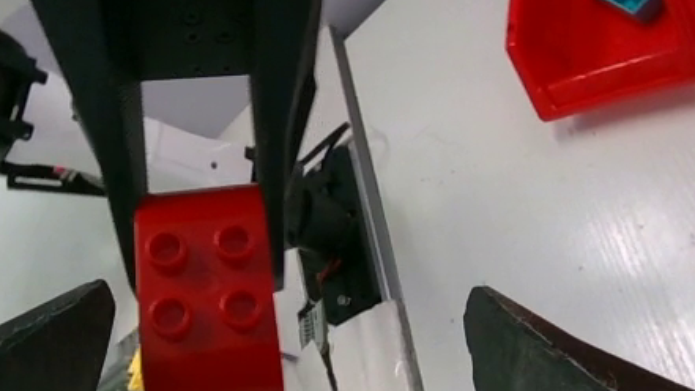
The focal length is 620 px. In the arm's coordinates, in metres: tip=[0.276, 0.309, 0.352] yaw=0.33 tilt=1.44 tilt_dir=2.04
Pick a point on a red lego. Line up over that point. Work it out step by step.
Red lego: at (204, 262)
Going straight down, the gripper lands at: (286, 296)
Gap right in the picture ≈ -0.009 m
Gap up in the picture ≈ 0.007 m
Picture right, in the arm's axes = (cos(yaw), sin(yaw)) = (cos(0.33), sin(0.33)) = (0.946, 0.324)
Picture up, in the arm's axes = (-sin(yaw), cos(yaw)) = (-0.324, 0.946)
Move = gap right × picture right + gap up × picture up = -0.009 × (0.946, 0.324) + 0.007 × (-0.324, 0.946) = (-0.011, 0.004) m
Target = tip + move = (0.276, 0.309) + (-0.011, 0.004) = (0.265, 0.313) m
Length of the move = √((-0.011)² + 0.004²) = 0.012 m
Lined up already (within 0.02 m)? 0.012 < 0.02, so yes
